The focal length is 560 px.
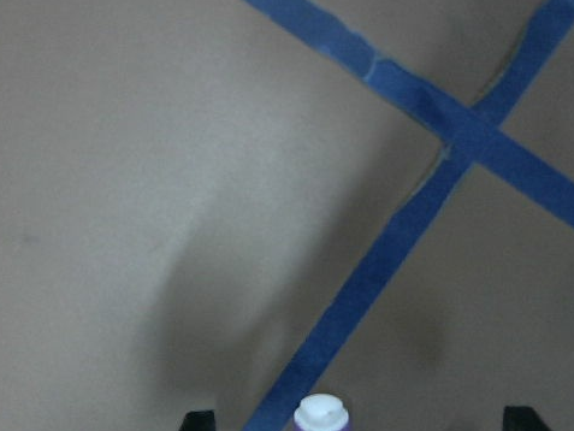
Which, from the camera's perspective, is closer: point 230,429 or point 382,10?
point 382,10

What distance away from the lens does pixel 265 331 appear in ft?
0.523

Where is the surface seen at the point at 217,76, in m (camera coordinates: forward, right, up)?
(0.148, -0.018, 0.036)

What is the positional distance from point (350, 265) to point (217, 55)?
6.6 centimetres

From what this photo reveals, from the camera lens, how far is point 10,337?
0.164 metres

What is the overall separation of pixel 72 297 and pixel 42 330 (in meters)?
0.014

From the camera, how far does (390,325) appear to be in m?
0.157

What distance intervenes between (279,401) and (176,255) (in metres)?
0.052

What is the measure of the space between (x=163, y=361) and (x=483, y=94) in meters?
0.116

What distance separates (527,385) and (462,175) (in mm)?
65

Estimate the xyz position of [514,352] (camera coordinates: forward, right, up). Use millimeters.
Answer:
(156, 65, -39)

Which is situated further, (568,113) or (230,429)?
(230,429)

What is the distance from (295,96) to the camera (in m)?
0.147

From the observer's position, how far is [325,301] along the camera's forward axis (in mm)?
157

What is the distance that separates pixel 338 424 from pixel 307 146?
0.075m

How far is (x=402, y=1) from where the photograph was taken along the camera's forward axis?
14.2 centimetres

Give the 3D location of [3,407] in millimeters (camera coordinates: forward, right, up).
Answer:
(168, -84, -57)

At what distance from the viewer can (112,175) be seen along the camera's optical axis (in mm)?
154

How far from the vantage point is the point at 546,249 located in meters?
0.151

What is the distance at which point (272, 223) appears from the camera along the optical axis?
15.4cm
